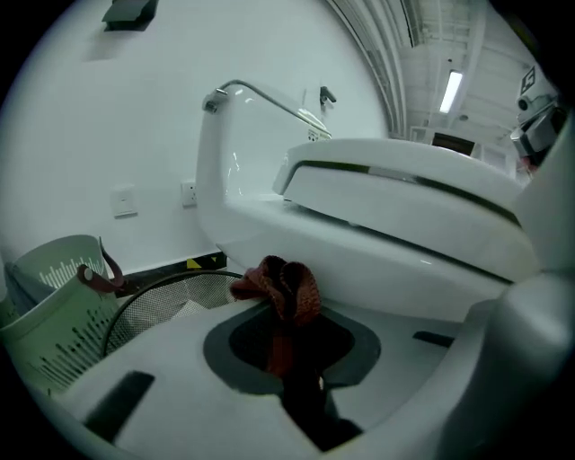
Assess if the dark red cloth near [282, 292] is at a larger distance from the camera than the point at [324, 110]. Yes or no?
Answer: no
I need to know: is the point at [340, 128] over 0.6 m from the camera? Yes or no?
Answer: yes
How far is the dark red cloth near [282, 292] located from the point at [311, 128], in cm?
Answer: The distance is about 42.8 cm.
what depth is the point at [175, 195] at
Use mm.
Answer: Approximately 410 mm.
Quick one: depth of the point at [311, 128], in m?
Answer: Around 0.341 m.
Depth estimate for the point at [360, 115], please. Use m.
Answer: The camera is 1.229 m from the point at [360, 115].
